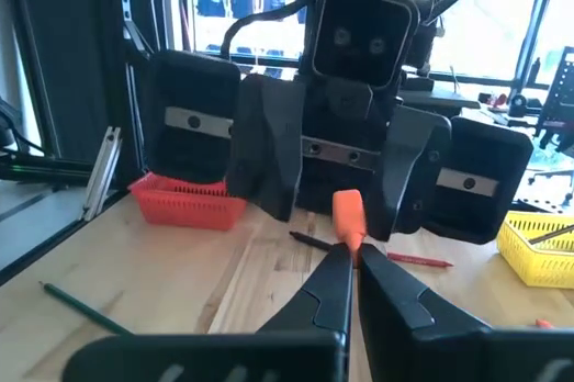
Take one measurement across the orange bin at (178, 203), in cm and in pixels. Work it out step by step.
Real size ≈ 14.7 cm
Opposite edges: (134, 196), (244, 209)
Size in the image = √((244 − 134)² + (209 − 196)²) = 111 px
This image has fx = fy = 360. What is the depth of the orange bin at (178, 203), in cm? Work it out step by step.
Depth = focal length × real size ÷ size in the image = 360 × 14.7 ÷ 111 = 47.7 cm
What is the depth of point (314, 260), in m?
0.451
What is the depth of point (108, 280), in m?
0.382
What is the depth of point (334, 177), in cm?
17.5
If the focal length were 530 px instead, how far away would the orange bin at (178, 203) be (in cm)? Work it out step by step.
Depth = focal length × real size ÷ size in the image = 530 × 14.7 ÷ 111 = 70.2 cm
